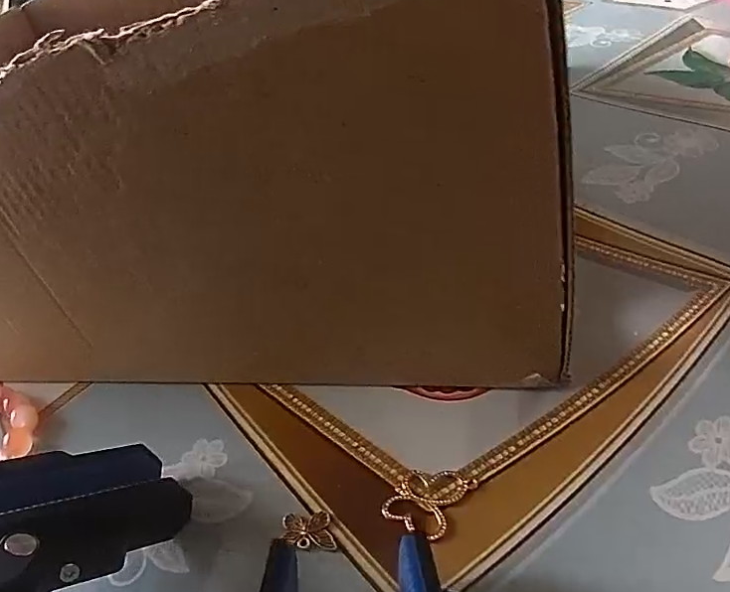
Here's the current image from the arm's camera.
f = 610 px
Please determine how far apart the larger gold charm at x=430, y=500 and the spot at x=528, y=153 are. [centimeters] Write numbers in words.
eight centimetres
20 centimetres: is the larger gold charm at x=430, y=500 farther than that from the camera? Yes or no?
no
Less than 50 centimetres between the lens and the spot at x=592, y=167? Yes or no?
yes
Is the spot at x=528, y=153 more in the foreground than the spot at x=162, y=428? Yes or no?
yes
How much distance separates the camera from the spot at x=280, y=272? [centimeters] Write numbers in words.
fourteen centimetres
Which of these is closer to the viewer: the spot at x=222, y=273 or the spot at x=681, y=194?
the spot at x=222, y=273
